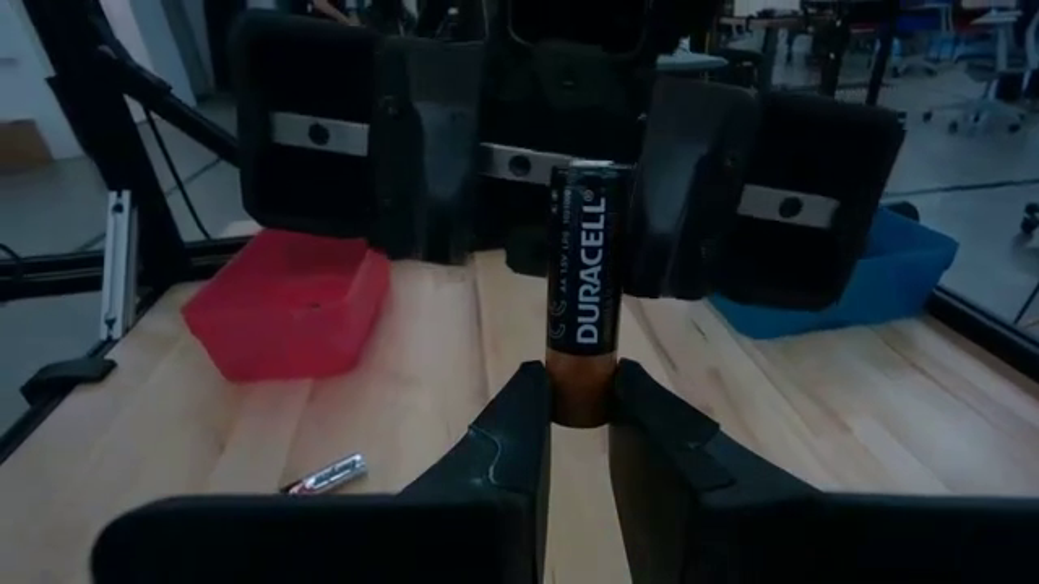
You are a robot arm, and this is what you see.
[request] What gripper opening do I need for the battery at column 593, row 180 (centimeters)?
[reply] I'd put it at 1.3 cm.
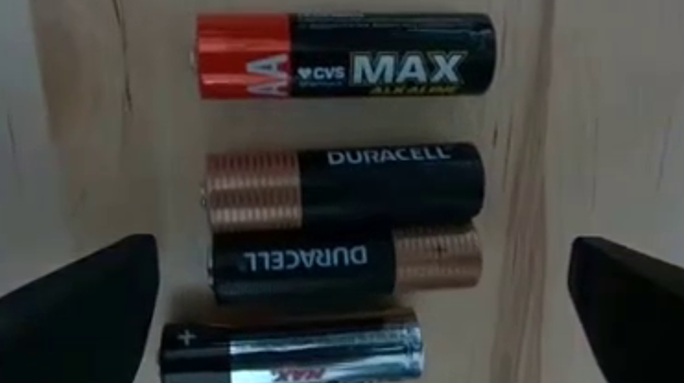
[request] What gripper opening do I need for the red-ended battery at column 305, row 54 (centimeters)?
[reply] I'd put it at 1.3 cm.
